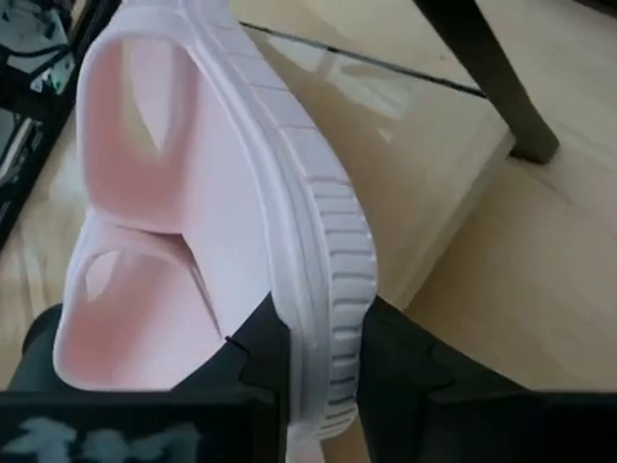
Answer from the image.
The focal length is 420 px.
Please compute the straight-line distance between the spot at pixel (306, 28) and the spot at pixel (321, 220).
A. 0.239 m
B. 0.428 m
Answer: A
Say which is nearer to the lens: the spot at pixel (539, 130) or the spot at pixel (306, 28).
A. the spot at pixel (539, 130)
B. the spot at pixel (306, 28)
Answer: A
Identify whichever of the spot at pixel (321, 220) and the spot at pixel (418, 376) lies farther from the camera.
A. the spot at pixel (418, 376)
B. the spot at pixel (321, 220)
Answer: B
How far is the spot at pixel (348, 34) from where the picture was taken?
A. 0.160 m
B. 0.428 m
C. 0.261 m
D. 0.097 m
Answer: C
